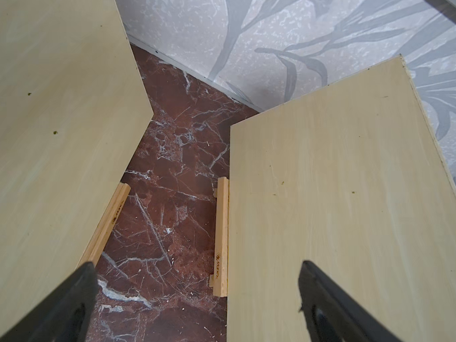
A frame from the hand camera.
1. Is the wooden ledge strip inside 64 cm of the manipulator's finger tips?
Yes.
